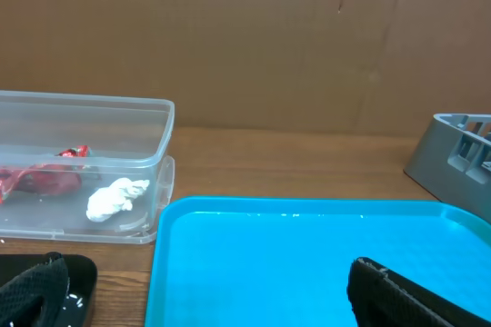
Operator: How far away is the white scrap near [110, 200] from the hand's fingertips, in cm?
Robot: about 23.7 cm
